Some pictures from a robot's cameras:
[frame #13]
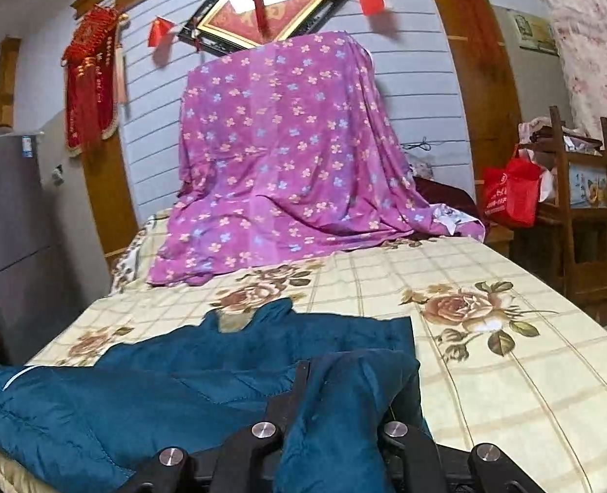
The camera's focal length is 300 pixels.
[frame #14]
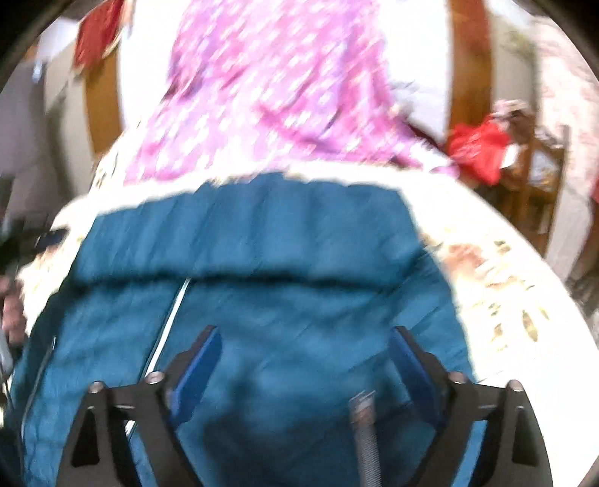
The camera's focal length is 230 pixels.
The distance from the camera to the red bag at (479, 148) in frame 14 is 75.3 cm.
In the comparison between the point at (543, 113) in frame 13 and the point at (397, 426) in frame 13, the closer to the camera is the point at (397, 426) in frame 13.
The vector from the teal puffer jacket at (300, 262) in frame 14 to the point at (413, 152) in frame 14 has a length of 83.0 cm.
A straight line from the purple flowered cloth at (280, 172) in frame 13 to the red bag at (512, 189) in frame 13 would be 97.8 cm long.
